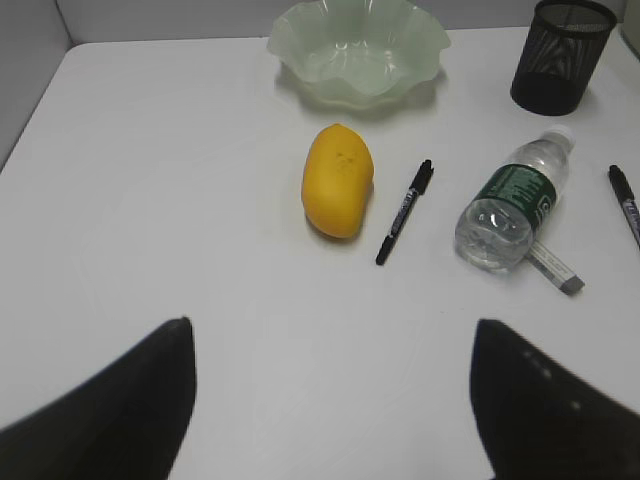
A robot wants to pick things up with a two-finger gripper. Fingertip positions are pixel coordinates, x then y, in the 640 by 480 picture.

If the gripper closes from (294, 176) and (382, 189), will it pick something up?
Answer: Yes

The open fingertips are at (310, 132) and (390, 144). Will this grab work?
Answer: No

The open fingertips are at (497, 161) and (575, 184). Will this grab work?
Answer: Yes

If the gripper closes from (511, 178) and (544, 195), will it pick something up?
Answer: No

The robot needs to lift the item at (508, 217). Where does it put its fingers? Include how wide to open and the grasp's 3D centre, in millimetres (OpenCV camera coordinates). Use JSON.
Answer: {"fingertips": [[489, 169], [569, 205]], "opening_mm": 77, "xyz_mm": [191, -33, 454]}

